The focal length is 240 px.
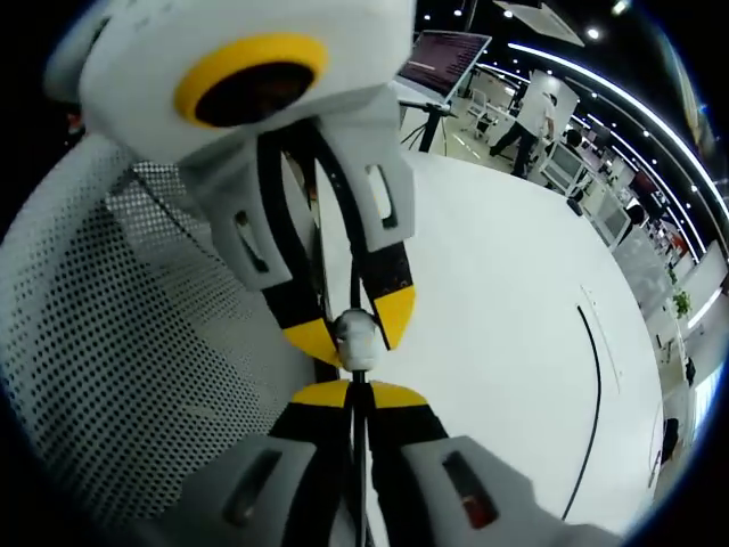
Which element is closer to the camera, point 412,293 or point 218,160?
point 218,160

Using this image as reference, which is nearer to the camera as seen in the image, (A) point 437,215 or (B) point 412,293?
(B) point 412,293

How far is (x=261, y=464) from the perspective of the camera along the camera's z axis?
0.044 metres

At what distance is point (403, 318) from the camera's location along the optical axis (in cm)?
11.0

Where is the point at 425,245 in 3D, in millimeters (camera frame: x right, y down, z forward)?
(89, -45, 340)

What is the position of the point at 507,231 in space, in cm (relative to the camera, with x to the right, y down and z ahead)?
(29.3, -9.1, 42.3)

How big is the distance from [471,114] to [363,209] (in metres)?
5.135

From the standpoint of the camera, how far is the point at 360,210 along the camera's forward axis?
0.086 m

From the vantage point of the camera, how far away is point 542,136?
7.775 ft

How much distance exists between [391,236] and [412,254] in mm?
239

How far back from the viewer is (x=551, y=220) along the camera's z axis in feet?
1.786

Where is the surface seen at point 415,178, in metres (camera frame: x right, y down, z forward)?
(0.106, -0.203, 0.462)

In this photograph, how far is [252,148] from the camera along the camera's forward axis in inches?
2.61

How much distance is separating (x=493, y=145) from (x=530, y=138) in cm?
94.8

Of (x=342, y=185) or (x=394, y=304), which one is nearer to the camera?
(x=342, y=185)

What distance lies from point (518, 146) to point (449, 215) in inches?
147.77

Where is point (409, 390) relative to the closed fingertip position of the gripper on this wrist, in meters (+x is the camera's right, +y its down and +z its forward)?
(0.015, -0.014, -0.033)

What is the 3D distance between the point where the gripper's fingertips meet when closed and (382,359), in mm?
106

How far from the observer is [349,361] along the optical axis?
0.103m

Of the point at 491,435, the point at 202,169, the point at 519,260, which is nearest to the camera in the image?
the point at 202,169

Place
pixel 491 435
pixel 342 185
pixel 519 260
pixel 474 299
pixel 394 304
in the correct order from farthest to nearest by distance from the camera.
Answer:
pixel 519 260 > pixel 474 299 > pixel 491 435 > pixel 394 304 > pixel 342 185

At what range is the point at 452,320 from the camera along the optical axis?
0.891ft

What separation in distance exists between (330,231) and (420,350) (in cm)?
19.1

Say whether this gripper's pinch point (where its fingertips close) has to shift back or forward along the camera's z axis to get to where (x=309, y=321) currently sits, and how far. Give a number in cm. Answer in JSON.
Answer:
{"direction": "back", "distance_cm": 2.5}

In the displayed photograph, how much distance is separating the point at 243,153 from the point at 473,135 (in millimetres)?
5093

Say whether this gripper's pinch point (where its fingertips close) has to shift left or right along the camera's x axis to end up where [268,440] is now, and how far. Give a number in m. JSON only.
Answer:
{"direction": "left", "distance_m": 0.031}

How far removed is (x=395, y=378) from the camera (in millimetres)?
219
